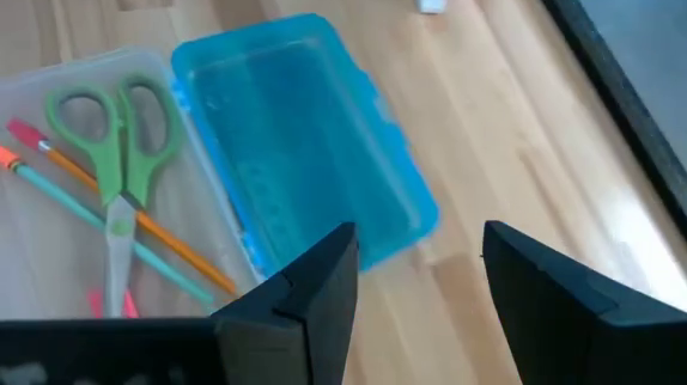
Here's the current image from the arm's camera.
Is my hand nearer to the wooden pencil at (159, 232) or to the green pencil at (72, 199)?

the wooden pencil

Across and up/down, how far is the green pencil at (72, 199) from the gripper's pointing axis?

23.0 cm to the left; 5.6 cm down

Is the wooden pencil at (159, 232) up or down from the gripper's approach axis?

down

